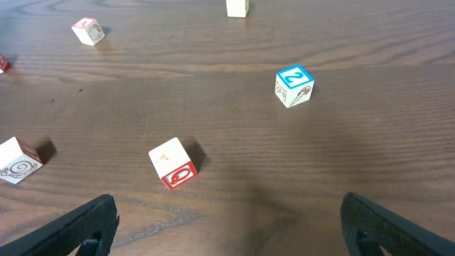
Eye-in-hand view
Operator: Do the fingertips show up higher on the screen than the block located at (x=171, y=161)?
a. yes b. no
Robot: b
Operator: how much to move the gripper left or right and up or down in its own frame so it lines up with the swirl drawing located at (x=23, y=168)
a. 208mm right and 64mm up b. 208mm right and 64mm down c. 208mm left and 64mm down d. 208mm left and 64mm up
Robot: c
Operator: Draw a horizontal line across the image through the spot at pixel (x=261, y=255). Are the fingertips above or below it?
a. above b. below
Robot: a
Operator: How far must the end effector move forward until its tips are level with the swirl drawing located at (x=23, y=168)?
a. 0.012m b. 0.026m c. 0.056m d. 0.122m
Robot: d
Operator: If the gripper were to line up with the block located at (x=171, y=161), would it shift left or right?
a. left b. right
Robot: a
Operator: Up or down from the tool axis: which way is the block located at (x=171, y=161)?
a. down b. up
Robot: a
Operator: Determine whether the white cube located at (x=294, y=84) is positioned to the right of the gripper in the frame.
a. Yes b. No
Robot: a
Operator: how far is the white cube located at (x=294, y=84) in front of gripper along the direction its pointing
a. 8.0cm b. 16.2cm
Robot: b
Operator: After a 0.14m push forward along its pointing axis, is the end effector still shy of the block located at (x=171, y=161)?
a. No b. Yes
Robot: a
